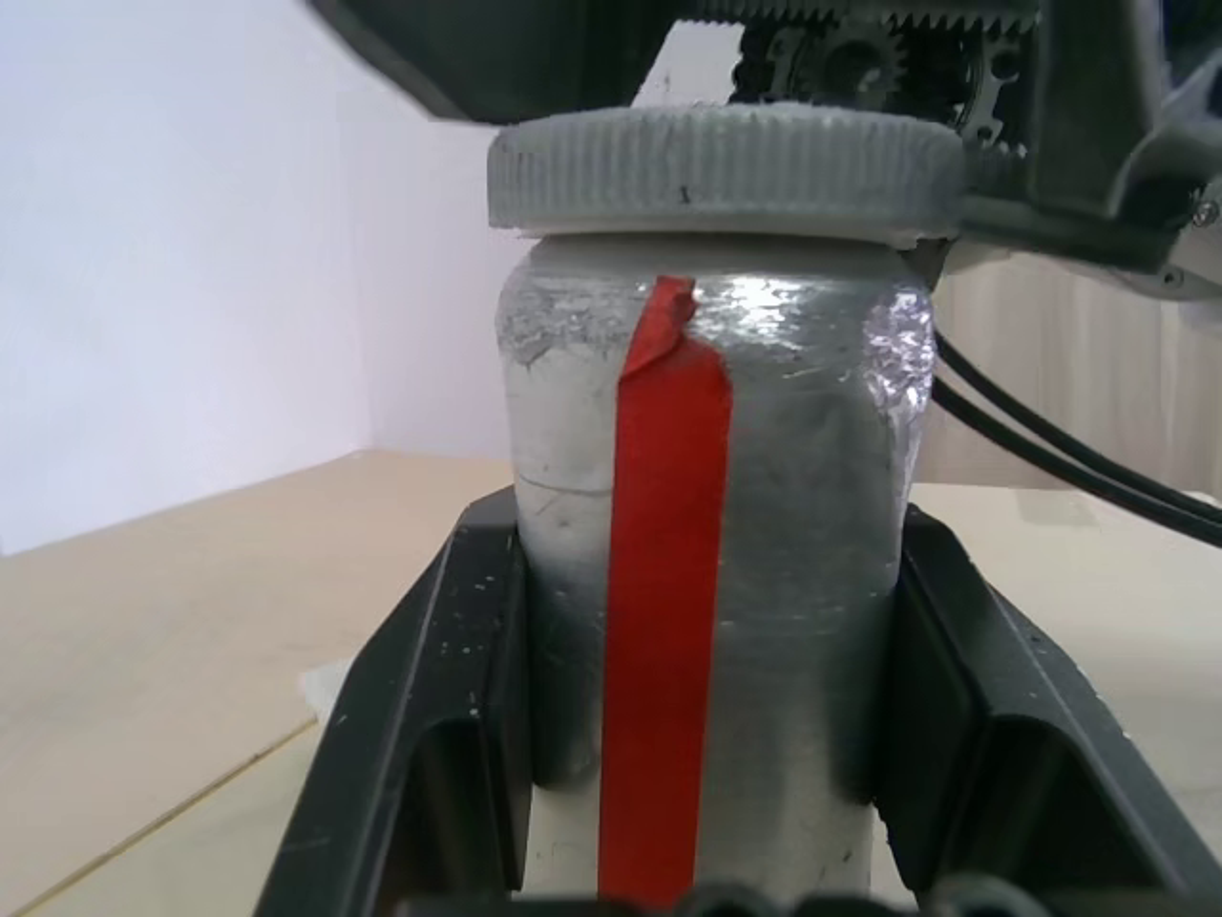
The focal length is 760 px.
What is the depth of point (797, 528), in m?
0.064
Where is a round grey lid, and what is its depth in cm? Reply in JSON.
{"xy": [795, 170], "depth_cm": 5.9}
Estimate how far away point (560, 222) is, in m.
0.066
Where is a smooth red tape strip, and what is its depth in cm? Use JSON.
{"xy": [673, 419], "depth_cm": 6.3}
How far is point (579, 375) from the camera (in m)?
0.065
